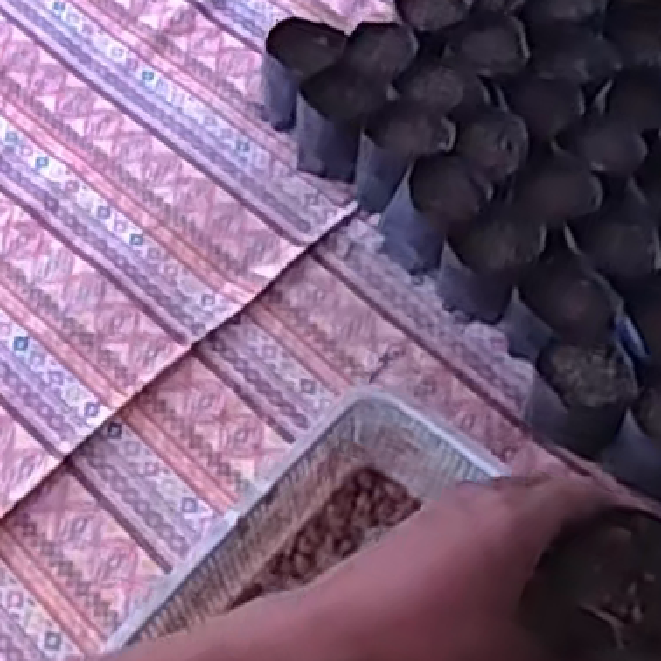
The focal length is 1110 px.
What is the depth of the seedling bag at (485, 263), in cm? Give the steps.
Endpoints: (518, 208), (454, 311)
True size ≈ 9.0 cm
Apparent size = sqrt((518 - 454)^2 + (311 - 208)^2) = 121 px
Distance from the camera = focal length * true size / apparent size = 1110 * 9.0 / 121 = 82.6 cm
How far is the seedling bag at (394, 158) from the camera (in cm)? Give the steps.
Endpoints: (355, 199), (445, 115)
True size ≈ 9.6 cm
Apparent size = sqrt((445 - 355)^2 + (199 - 115)^2) = 123 px
Distance from the camera = focal length * true size / apparent size = 1110 * 9.6 / 123 = 86.6 cm
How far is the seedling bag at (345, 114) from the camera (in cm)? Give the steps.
Endpoints: (352, 69), (308, 172)
True size ≈ 9.0 cm
Apparent size = sqrt((352 - 308)^2 + (172 - 69)^2) = 112 px
Distance from the camera = focal length * true size / apparent size = 1110 * 9.0 / 112 = 89.2 cm
